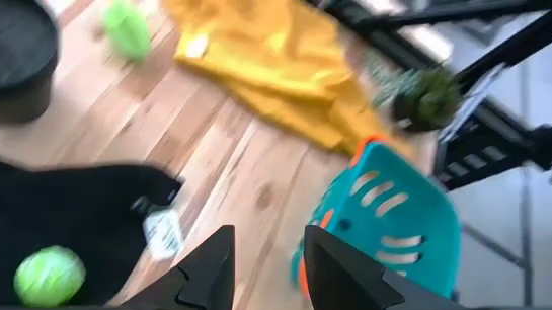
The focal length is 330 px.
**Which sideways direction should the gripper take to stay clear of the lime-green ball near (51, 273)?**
right

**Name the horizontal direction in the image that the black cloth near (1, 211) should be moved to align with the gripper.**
right

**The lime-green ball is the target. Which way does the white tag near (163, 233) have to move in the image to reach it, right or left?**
left

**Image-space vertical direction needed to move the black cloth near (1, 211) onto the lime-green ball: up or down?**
down

